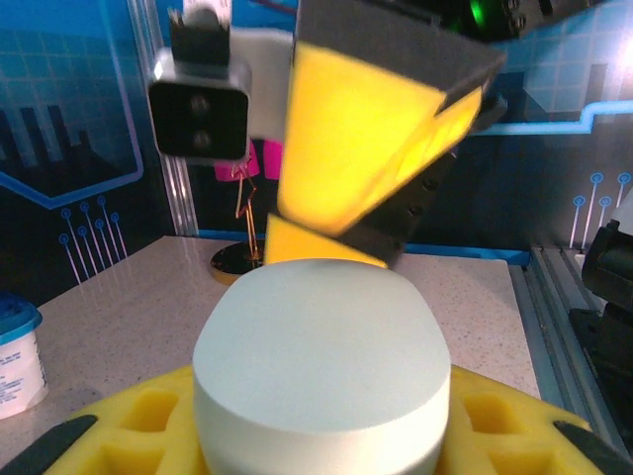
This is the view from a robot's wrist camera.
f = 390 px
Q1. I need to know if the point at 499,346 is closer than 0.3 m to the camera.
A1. no

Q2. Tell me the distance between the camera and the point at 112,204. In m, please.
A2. ~0.736 m

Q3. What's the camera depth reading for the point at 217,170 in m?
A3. ~0.709 m

